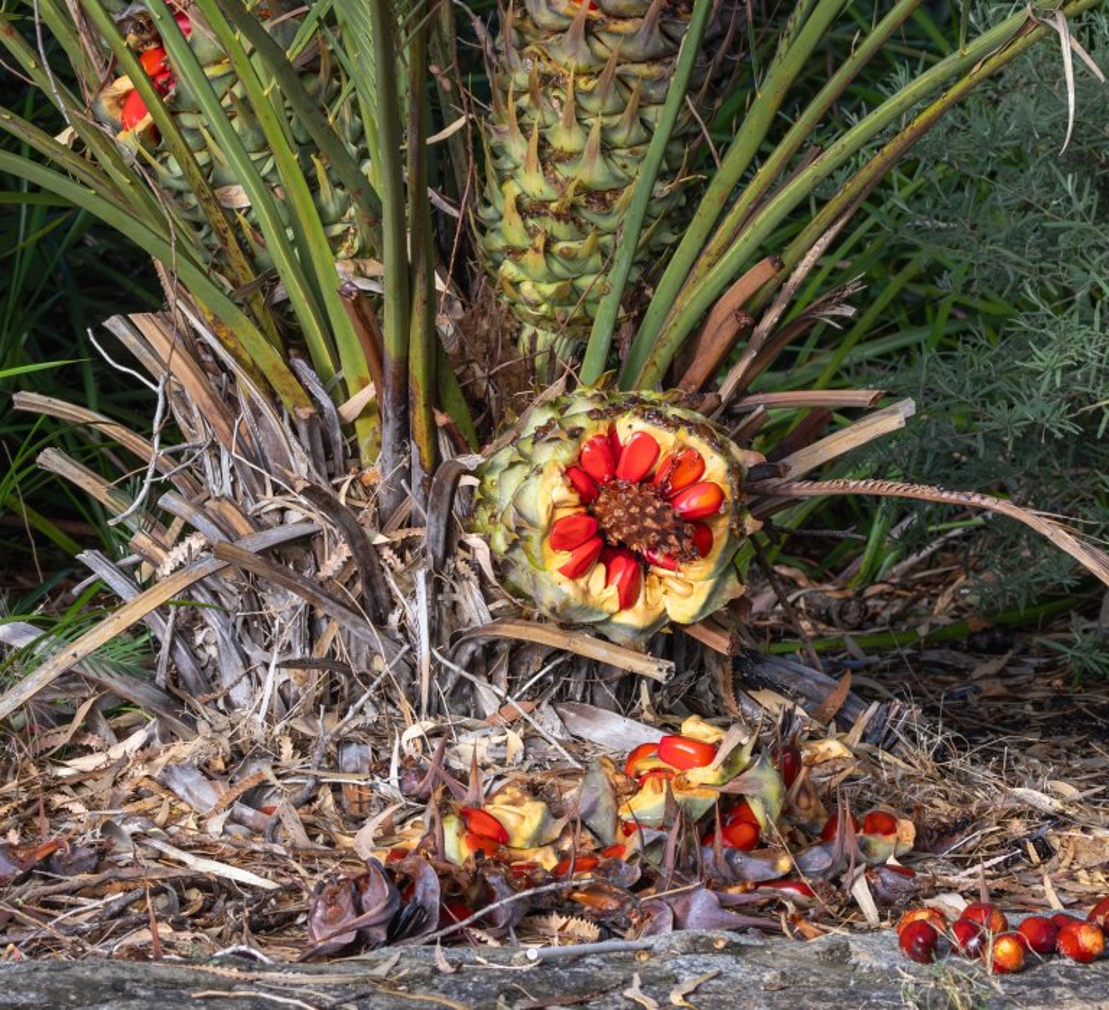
Along the viewing direction, how far away is the ripe seed cone at (x=623, y=514) in m?
Answer: 1.45 m
Along the viewing direction, how far away is the brown cone center in m?
Answer: 1.44 m
Please work out how wide the ripe seed cone at (x=623, y=514) is. (in m)
Answer: 0.17 m
I'd like the real length of the brown cone center, please. (in m)
Answer: 0.07 m
